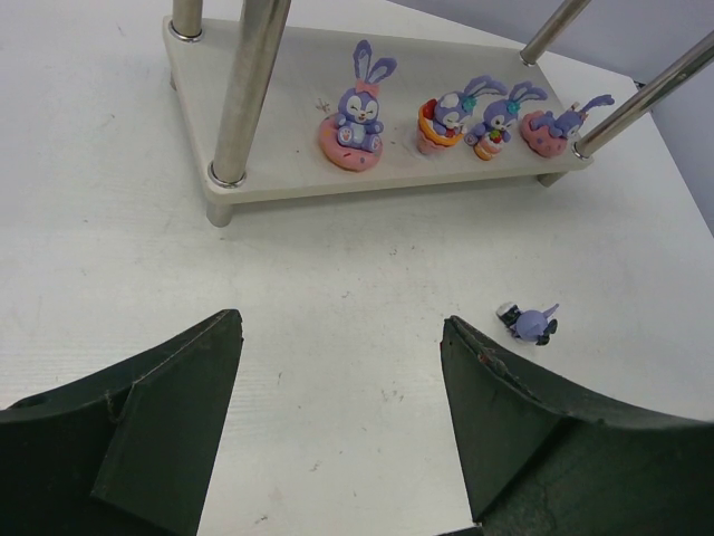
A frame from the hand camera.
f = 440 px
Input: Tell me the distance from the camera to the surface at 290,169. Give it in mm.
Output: 379
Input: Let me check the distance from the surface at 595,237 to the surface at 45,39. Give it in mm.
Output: 684
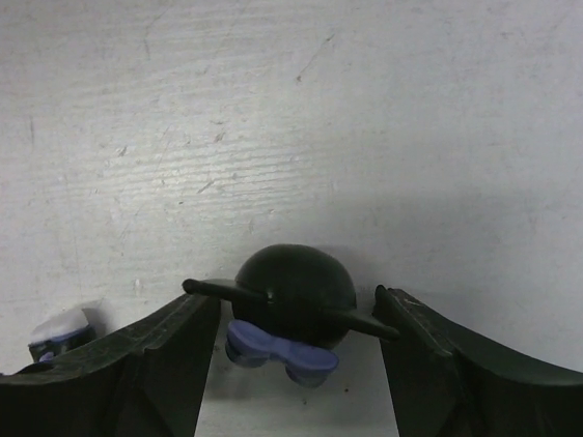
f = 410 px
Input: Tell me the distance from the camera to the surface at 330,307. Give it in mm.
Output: 116
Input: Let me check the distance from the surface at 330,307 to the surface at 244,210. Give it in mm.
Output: 55
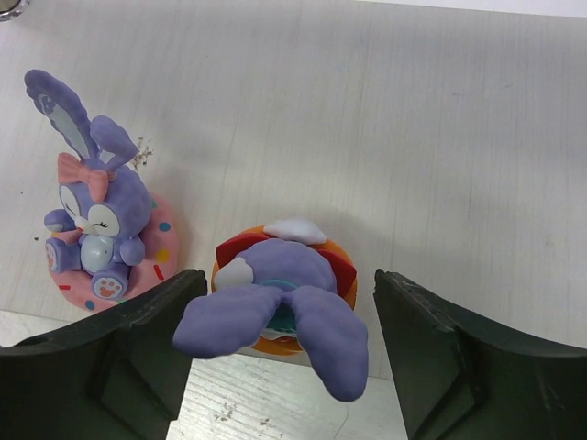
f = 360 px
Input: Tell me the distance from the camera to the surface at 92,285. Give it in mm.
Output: 148
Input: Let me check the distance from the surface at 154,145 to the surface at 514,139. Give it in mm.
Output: 185
